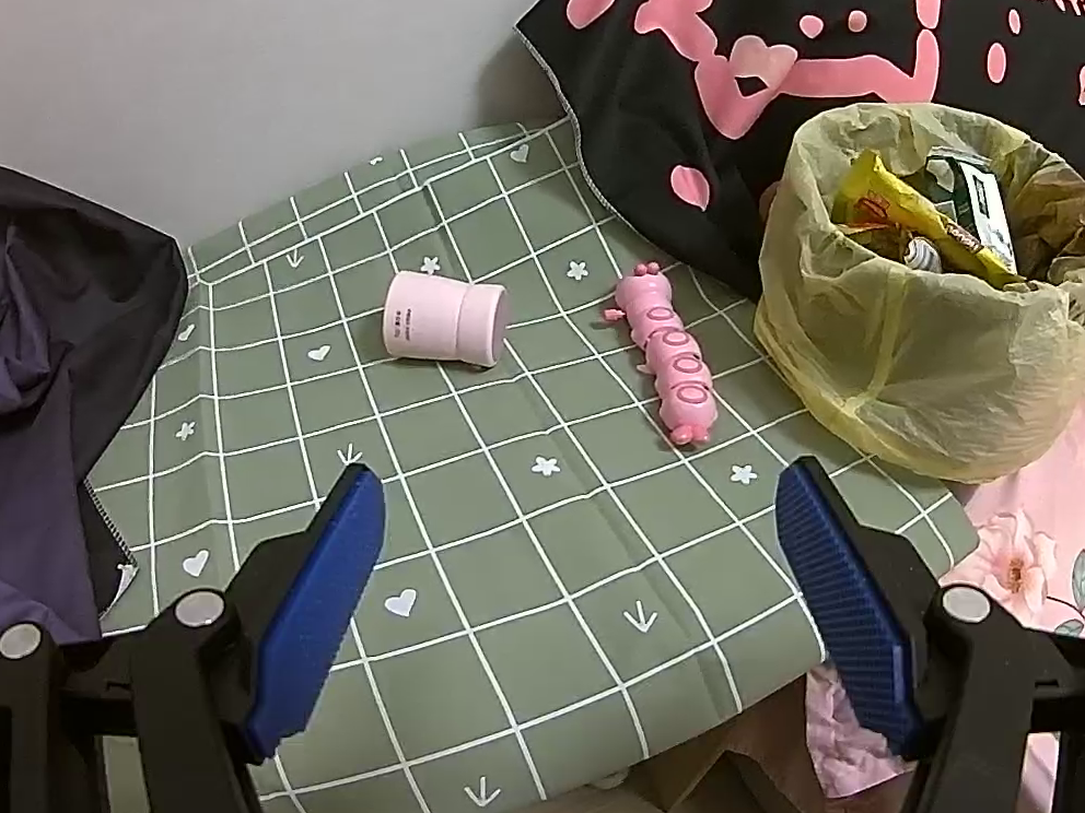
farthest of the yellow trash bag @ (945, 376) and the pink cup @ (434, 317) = the pink cup
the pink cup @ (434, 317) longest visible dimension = 3 inches
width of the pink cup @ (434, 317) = 2 inches
